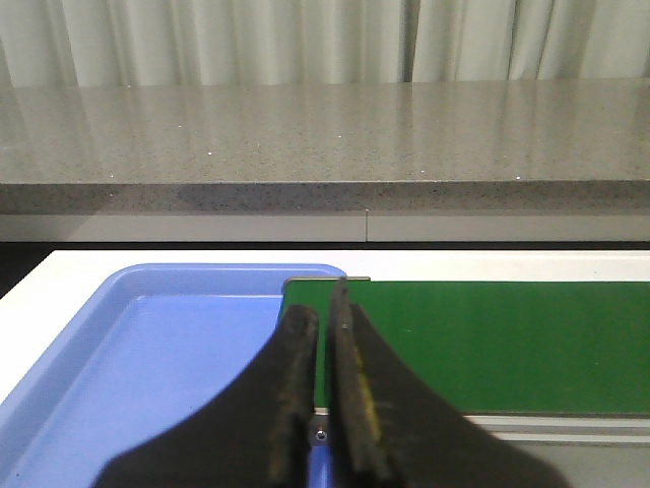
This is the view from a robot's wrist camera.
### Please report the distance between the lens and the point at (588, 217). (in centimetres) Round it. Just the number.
60

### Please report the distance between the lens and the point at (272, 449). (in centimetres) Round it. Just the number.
6

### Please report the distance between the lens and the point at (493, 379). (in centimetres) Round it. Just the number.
33

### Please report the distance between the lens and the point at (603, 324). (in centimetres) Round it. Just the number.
38

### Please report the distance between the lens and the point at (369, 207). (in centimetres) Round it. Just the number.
61

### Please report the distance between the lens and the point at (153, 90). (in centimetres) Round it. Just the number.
113

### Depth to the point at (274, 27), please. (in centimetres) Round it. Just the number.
110

